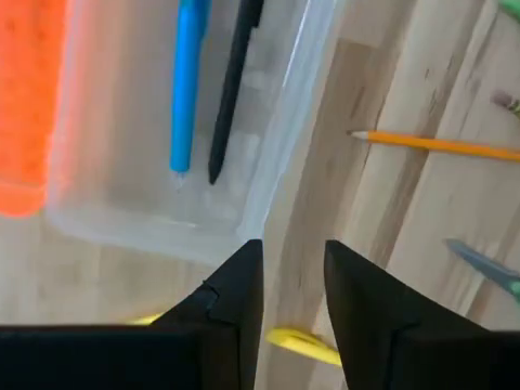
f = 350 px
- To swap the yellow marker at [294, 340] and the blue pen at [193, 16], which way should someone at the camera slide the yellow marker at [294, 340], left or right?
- left
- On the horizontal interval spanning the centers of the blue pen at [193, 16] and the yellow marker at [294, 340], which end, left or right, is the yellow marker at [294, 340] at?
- right
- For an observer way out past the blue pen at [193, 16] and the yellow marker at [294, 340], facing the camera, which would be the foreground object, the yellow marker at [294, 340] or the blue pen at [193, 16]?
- the yellow marker
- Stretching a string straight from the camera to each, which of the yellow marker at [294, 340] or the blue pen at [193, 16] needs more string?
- the yellow marker
